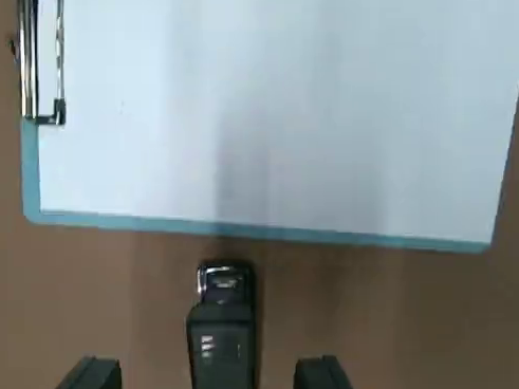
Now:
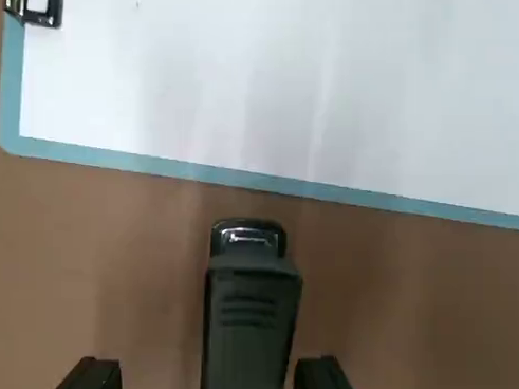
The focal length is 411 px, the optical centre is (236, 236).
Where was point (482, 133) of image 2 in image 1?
[411, 176]
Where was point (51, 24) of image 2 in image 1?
[57, 123]
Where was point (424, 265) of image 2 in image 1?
[374, 284]
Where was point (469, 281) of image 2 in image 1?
[412, 294]
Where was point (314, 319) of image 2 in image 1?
[289, 333]
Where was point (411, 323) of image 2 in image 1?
[368, 331]
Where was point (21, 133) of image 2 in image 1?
[43, 207]
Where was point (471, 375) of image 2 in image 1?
[421, 368]
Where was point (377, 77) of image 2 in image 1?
[322, 140]
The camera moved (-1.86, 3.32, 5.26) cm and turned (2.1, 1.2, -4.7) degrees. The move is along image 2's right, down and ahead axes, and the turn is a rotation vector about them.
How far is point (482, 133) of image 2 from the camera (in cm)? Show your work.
In image 1: (411, 176)
Lens distortion: small
Corrected for the turn = (411, 176) rotated by (-2.1, -1.2, 4.7) degrees = (404, 206)
Parallax in x = 404 - 482 = -78 px
Pixels from centre = 404 - 236 = 168 px
Depth = (focal length × move right - pixels from centre × move ahead) / parallax = (411 × (-1.86) - 168 × 5.26) / (-78) = (-764.46 - 883.68) / (-78) = -1648.14 / (-78) = 21.1 cm
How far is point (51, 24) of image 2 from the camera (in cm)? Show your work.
In image 1: (57, 123)
Lens distortion: small
Corrected for the turn = (57, 123) rotated by (-2.1, -1.2, 4.7) degrees = (58, 124)
Parallax in y = 124 - 24 = 100 px
Pixels from centre = 124 - 236 = -112 px
Depth = (focal length × move down - pixels from centre × move ahead) / parallax = (411 × 3.32 - (-112) × 5.26) / 100 = (1364.52 - (-589.12)) / 100 = 1953.64 / 100 = 19.5 cm
